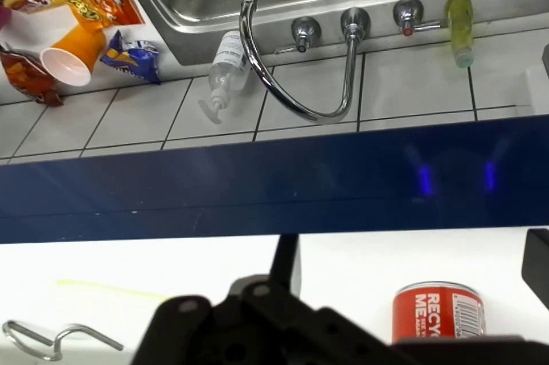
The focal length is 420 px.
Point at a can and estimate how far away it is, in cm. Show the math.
Location: (437, 306)
Opposite edges: (393, 313), (483, 306)
Span in pixels = √((483 - 393)² + (313 - 306)²) = 90 px
Real span ≈ 5.5 cm
Distance from the camera = focal length × real span / span in pixels = 420 × 5.5 / 90 = 25.7 cm
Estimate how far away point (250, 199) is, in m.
0.246
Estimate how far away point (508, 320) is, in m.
0.292
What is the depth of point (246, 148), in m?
0.274
